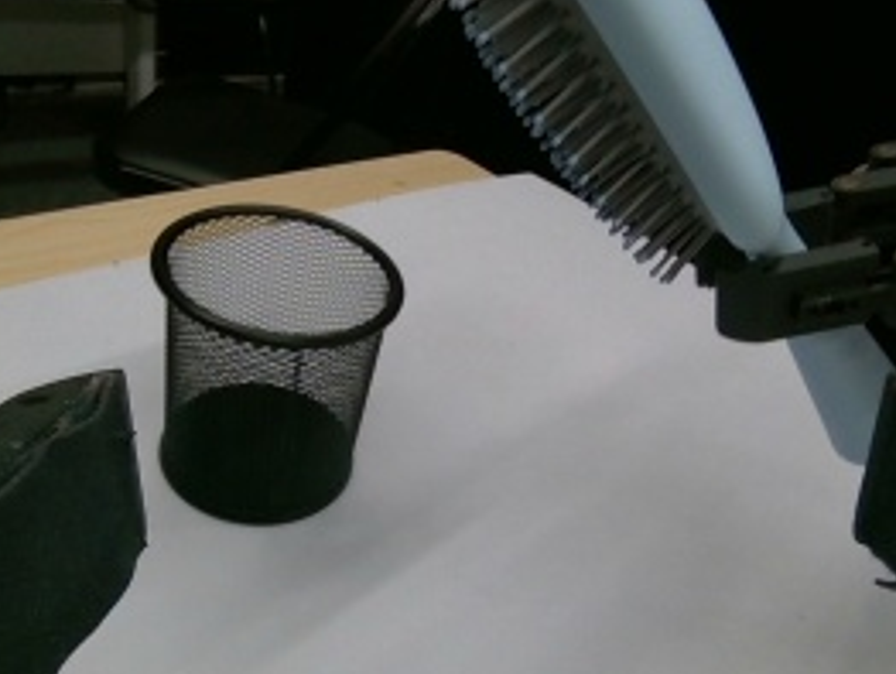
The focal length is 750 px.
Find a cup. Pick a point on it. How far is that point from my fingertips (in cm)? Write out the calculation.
Where the fingertips would meet: pixel (514, 446), depth ≈ 11.4 cm
Cup: pixel (282, 289), depth ≈ 32.1 cm
Forward = object depth − fingertip depth = 32.1 − 11.4 = 20.7 cm
Right of the fingertips ≈ -8.3 cm
Down from the fingertips ≈ -5.4 cm
Total distance = √(forward² + right² + down²) = √(20.7² + (-8.3)² + (-5.4)²) = 22.9 cm
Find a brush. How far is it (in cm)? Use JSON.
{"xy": [610, 63], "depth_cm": 16.1}
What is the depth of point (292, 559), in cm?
29.3
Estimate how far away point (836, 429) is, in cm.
24.0
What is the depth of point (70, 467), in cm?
7.7
